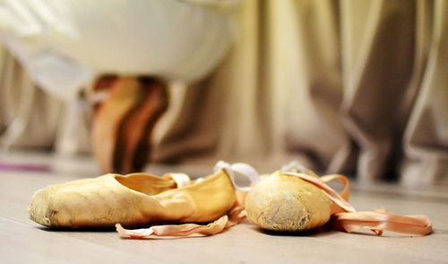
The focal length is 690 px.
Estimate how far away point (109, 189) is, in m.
0.734
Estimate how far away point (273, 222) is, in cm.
74.1
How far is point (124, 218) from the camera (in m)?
0.739
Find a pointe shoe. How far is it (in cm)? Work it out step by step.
Position in the image: (133, 200)
Edge pixels: (30, 206), (235, 195)
Span in the image = √((235 − 30)² + (206 − 195)²) = 205 px
Real span ≈ 22.0 cm
Distance = focal length × real span / span in the image = 690 × 22.0 / 205 = 74.0 cm
